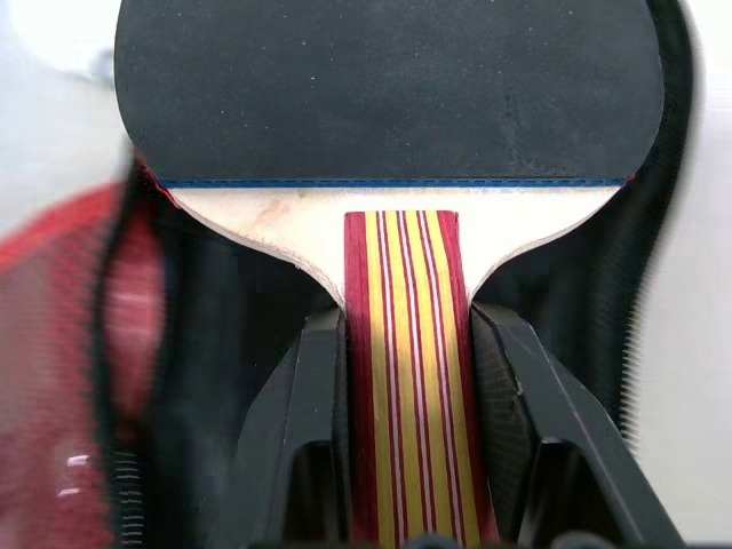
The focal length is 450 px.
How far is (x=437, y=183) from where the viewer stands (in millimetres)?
106

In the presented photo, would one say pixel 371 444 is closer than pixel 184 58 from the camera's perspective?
Yes

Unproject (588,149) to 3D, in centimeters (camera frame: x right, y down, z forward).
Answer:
(5.7, -3.1, 11.2)

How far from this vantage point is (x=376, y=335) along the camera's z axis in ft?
0.28

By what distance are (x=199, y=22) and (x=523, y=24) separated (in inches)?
3.33

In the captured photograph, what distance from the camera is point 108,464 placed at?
0.399 feet

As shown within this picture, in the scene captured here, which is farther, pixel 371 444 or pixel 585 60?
pixel 585 60

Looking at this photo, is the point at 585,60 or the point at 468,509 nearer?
the point at 468,509

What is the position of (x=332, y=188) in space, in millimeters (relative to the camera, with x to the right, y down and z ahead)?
(-6, -20, 105)

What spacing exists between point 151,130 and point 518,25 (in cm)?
9.8

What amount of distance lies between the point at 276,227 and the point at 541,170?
0.213 ft

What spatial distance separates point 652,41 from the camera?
0.12 metres

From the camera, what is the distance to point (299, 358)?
0.237 ft

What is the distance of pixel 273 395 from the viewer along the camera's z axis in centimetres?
6.7

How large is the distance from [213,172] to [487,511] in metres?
0.09

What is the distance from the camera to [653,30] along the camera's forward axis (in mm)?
124

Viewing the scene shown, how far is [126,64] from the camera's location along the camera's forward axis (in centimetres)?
11.1

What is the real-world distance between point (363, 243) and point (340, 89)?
1.66 inches

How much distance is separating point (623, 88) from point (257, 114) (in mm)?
95

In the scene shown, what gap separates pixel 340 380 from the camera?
0.232 feet

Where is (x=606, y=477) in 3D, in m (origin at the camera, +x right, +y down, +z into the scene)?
(0.031, 0.026, 0.056)
